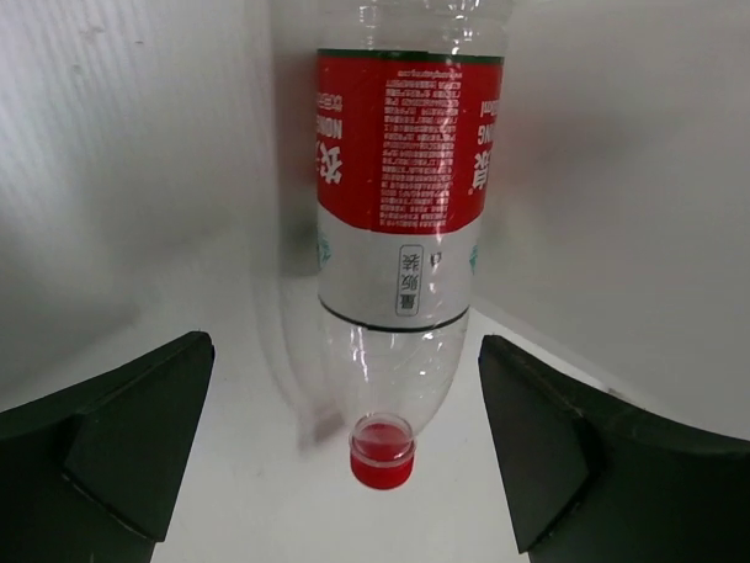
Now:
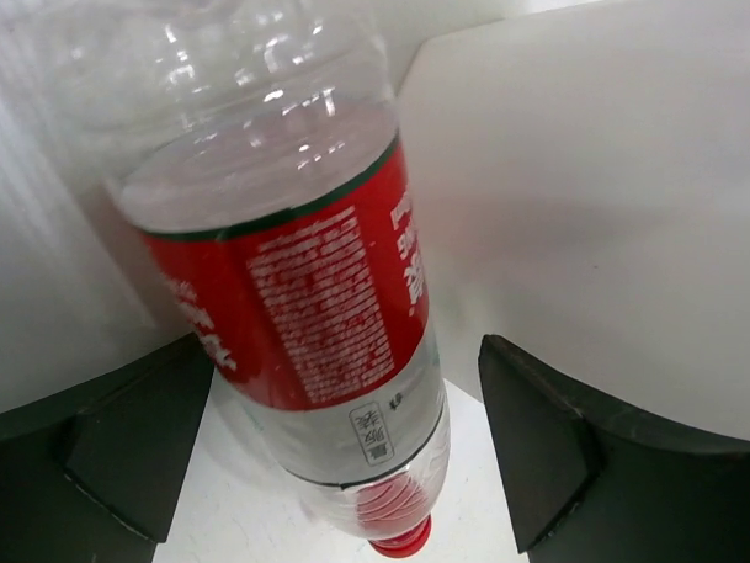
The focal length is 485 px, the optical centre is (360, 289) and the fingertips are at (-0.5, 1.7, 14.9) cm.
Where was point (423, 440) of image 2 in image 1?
[442, 320]
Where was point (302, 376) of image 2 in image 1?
[383, 194]
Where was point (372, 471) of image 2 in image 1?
[396, 321]
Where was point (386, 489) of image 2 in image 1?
[398, 350]
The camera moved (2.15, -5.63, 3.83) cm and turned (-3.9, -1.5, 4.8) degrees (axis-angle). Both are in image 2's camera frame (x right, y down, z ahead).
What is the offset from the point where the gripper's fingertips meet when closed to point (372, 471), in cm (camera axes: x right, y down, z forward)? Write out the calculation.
In image 1: (396, 321)
Lens distortion: small
Corrected for the turn = (396, 321) rotated by (3.9, 1.5, -4.8) degrees = (410, 284)
Parallax in y = 284 − 471 = -187 px
Pixels from centre = 284 − 289 = -5 px
Depth = (focal length × move down − pixels from centre × move ahead) / parallax = (485 × (-5.63) − (-5) × 3.83) / (-187) = (-2730.55 − (-19.15)) / (-187) = -2711.4 / (-187) = 14.5 cm
Right of the camera = (x − centre x) × depth / focal length = (372 − 360) × 14.5 / 485 = 0.4 cm
Down from the camera = (y − centre y) × depth / focal length = (471 − 289) × 14.5 / 485 = 5.4 cm
Offset = (right, down, depth) − fingertips = (0.4, 5.4, 14.5) − (-0.5, 1.7, 14.9) = (0.9, 3.7, -0.4) cm
Between the fingers? no
